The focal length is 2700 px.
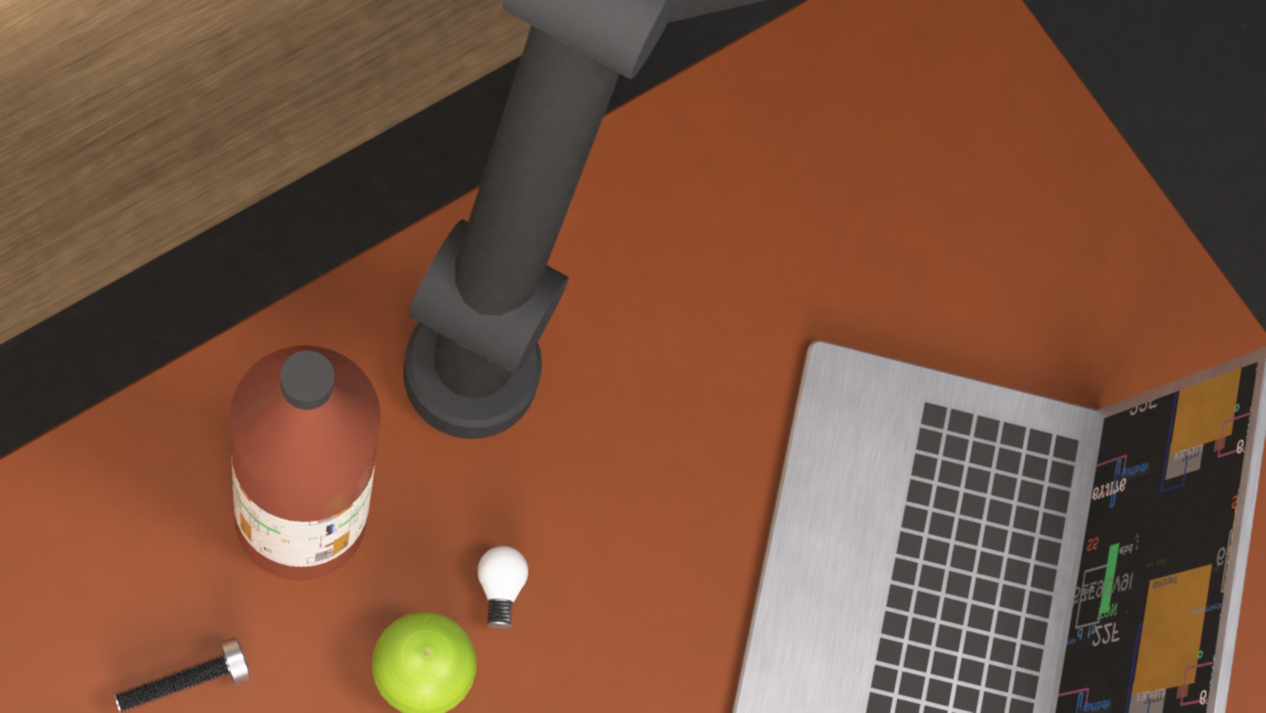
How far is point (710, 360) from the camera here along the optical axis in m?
1.879

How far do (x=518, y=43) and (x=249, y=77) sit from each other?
0.430 meters

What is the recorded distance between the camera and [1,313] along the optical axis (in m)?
2.602

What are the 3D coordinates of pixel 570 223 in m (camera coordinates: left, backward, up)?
(0.044, -1.897, 0.093)

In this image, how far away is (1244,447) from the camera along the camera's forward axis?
5.598ft

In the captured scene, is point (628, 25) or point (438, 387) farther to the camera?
point (438, 387)

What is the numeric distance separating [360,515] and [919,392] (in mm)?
414

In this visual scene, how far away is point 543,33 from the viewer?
142.5 centimetres

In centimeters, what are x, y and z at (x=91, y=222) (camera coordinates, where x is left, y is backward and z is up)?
(50.7, -253.4, 12.6)

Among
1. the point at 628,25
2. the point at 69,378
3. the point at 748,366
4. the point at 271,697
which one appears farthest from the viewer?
the point at 69,378

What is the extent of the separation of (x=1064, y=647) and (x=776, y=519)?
0.698 feet

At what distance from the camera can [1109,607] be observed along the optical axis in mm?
1792

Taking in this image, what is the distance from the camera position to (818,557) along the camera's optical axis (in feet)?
6.012

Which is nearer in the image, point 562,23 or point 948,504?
point 562,23

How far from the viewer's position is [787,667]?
1806mm

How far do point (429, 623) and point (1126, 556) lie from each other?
1.518 ft

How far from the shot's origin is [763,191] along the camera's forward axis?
1.924 m
